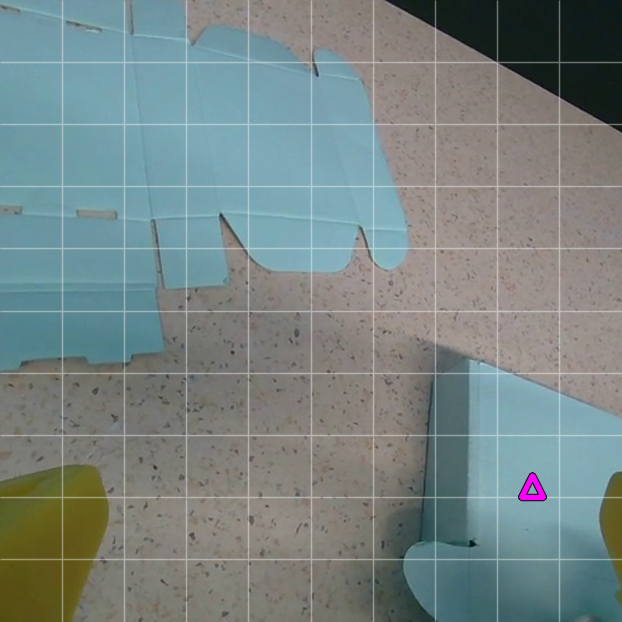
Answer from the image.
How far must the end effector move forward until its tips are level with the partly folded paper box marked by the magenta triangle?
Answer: 13.6 cm
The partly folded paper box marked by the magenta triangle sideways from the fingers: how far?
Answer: 9.9 cm right
